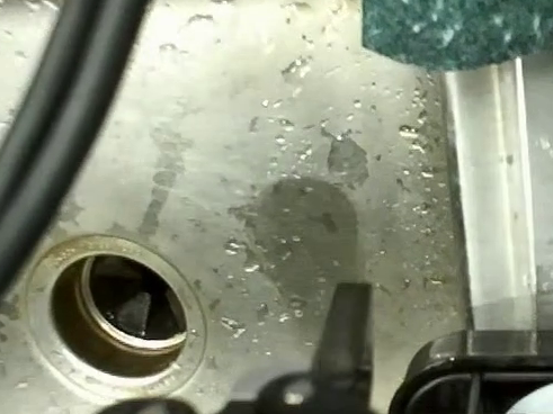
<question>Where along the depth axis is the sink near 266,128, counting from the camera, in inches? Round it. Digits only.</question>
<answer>18</answer>
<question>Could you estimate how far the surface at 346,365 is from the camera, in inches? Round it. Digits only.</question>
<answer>5</answer>
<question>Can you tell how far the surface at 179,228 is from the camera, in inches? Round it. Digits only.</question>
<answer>20</answer>
